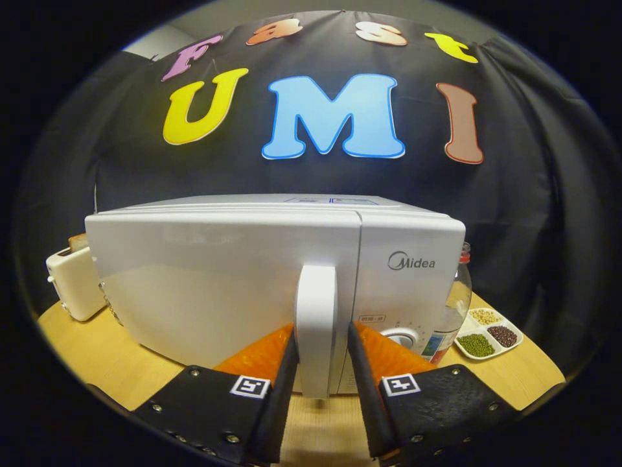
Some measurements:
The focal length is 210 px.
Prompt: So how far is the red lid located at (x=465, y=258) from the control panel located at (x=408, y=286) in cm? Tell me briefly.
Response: roughly 8.2 cm

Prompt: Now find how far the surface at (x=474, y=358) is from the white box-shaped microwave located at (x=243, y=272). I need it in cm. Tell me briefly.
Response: I'd say 34.4 cm.

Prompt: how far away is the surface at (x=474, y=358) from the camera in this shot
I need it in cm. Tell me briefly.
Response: I'd say 18.9 cm.

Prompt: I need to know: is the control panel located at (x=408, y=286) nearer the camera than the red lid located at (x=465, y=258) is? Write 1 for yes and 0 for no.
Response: 1

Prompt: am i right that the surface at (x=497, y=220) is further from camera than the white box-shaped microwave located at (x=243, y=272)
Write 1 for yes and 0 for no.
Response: 1

